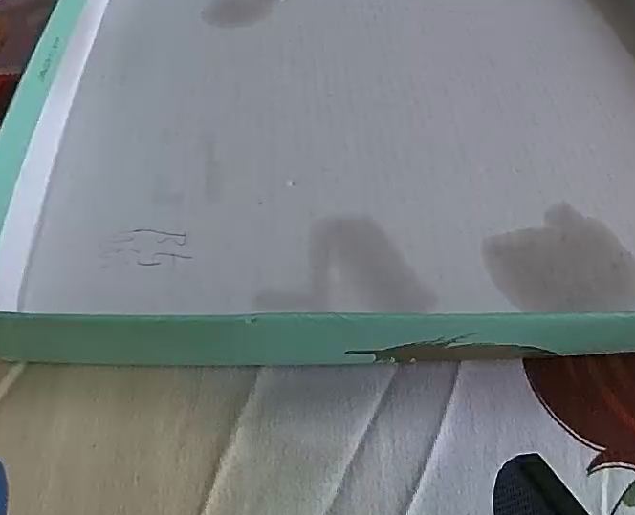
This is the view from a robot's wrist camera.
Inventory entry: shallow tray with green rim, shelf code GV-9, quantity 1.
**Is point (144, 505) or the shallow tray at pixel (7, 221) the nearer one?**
point (144, 505)

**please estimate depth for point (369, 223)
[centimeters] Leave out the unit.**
18.1

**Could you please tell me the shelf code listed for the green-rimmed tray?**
GV-9

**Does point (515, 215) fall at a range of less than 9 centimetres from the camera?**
No

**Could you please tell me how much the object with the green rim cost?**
I'm afraid the photo can't show what it cost.

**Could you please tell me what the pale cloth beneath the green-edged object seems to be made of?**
It seems to be made of woven fabric.

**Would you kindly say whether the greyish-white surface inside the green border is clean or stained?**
Stained with dark patches

